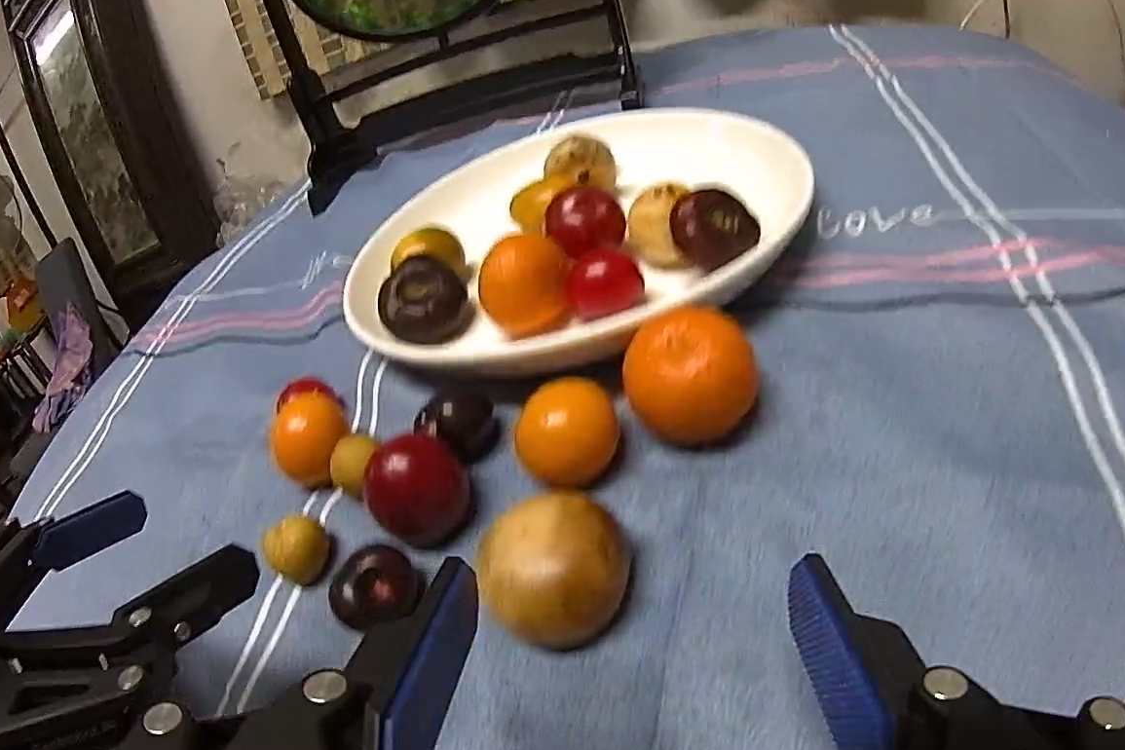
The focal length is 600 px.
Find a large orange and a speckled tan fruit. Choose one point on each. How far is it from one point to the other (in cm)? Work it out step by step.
Large orange: at (691, 370), depth ≈ 18.9 cm
Speckled tan fruit: at (555, 559), depth ≈ 15.1 cm
Offset in the image plane ≈ 6.4 cm
Depth offset = 18.9 - 15.1 = 3.8 cm
Distance = √(offset in the image plane² + depth offset²) = √(6.4² + 3.8²) = 7.4 cm
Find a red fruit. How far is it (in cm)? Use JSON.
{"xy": [414, 479], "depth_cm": 18.8}
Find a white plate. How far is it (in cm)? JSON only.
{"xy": [691, 145], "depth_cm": 35.4}
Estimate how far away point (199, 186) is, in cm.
125.0
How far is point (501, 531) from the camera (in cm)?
16.4
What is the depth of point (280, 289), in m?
0.403
